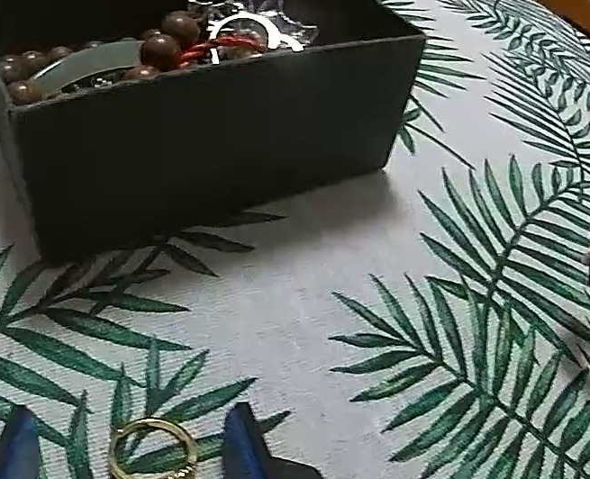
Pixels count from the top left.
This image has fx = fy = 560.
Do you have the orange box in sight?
No.
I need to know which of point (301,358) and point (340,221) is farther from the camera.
point (340,221)
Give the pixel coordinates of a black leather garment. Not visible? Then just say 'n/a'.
n/a
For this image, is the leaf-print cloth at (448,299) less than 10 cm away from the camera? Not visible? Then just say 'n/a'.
No.
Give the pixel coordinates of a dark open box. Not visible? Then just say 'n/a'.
(206,129)
